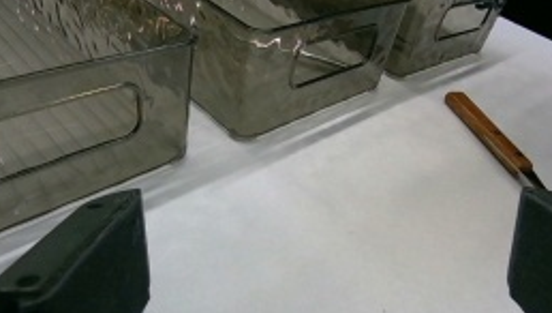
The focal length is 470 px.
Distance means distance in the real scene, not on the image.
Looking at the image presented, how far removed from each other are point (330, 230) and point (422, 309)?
0.063m

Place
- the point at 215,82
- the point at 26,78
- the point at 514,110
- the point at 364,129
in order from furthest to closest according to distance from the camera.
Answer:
1. the point at 514,110
2. the point at 364,129
3. the point at 215,82
4. the point at 26,78

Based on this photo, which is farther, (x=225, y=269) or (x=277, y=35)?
(x=277, y=35)

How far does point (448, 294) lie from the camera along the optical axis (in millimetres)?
230

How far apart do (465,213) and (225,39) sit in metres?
0.178

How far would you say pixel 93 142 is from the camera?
233mm

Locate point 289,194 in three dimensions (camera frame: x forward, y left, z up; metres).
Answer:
(0.270, -0.008, -0.022)

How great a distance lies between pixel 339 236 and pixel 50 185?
0.146 metres

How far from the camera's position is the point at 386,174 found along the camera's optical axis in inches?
11.77

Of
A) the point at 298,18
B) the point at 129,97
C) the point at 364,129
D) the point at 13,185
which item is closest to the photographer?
the point at 13,185

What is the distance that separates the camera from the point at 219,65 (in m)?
0.284

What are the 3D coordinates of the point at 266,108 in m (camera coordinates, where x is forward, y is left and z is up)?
(0.293, 0.006, 0.030)

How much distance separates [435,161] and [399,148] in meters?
0.026

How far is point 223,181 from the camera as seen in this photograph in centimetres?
26.9

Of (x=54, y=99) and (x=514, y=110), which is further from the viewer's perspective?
(x=514, y=110)

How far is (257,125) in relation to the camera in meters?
0.299

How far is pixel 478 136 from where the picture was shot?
350 mm

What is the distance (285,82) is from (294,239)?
0.101 m

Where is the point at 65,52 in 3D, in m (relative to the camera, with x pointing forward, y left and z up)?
(0.344, 0.151, 0.074)

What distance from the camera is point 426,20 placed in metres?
0.375

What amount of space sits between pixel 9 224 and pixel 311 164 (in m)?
0.167

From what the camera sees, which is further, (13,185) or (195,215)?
(195,215)

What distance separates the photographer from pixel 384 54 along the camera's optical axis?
0.354m
